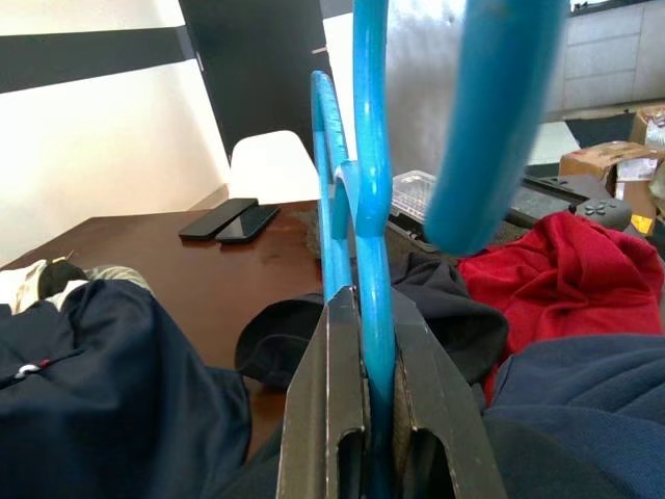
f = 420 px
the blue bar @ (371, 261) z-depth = 3.3 in
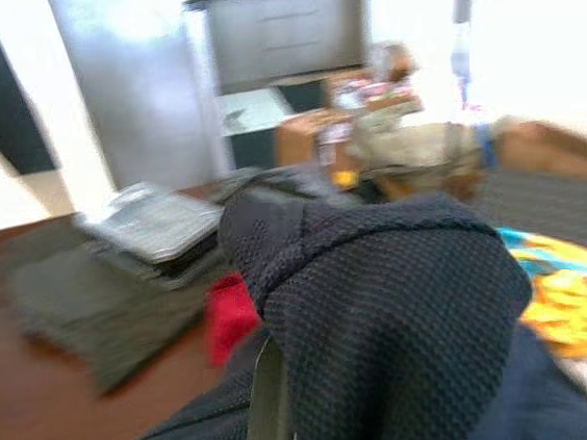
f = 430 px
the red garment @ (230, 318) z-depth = 15.1 in
